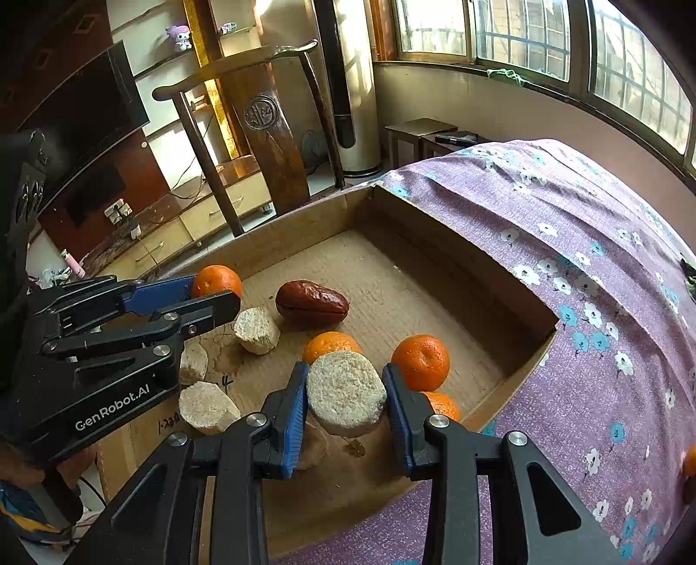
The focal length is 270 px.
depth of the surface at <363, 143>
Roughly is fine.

Looks like 65 inches.

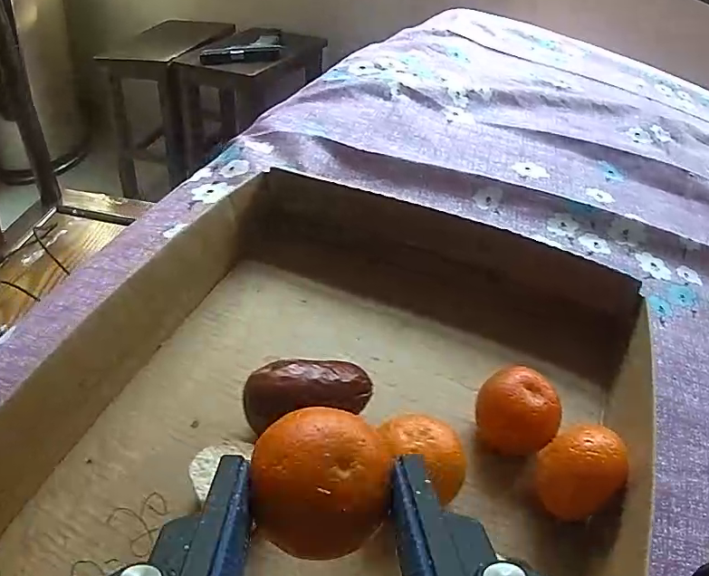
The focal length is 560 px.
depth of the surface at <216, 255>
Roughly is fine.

Looks like 10 inches.

